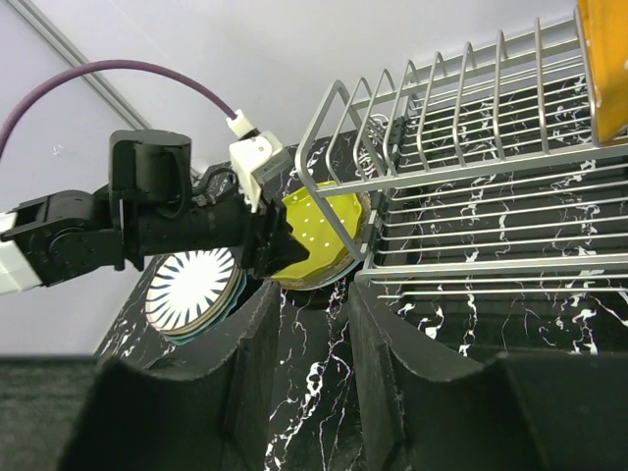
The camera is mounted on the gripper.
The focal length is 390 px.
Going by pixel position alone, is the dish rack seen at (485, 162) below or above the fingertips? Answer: above
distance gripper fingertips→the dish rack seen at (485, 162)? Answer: approx. 214 millimeters
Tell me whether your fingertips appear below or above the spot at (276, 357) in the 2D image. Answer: above
